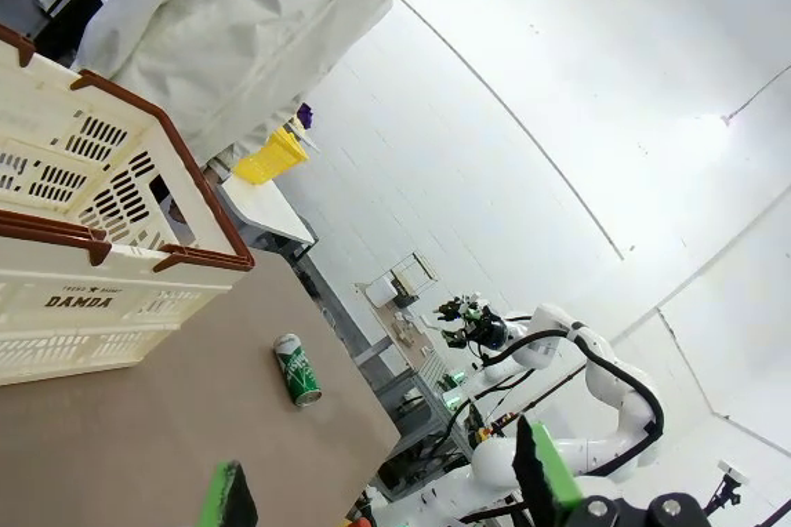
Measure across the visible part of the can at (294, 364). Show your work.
Actual size: about 13.7 cm
Edge pixels: (284, 336), (309, 403)
Apparent size = sqrt((309 - 284)^2 + (403 - 336)^2) = 72 px
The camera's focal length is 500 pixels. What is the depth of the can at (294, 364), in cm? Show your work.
Distance = focal length * actual size / apparent size = 500 * 13.7 / 72 = 95.1 cm
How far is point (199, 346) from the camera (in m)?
0.724
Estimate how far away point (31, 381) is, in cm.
41.0
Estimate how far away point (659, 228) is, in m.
3.992
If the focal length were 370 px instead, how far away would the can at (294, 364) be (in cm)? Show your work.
Distance = focal length * actual size / apparent size = 370 * 13.7 / 72 = 70.4 cm
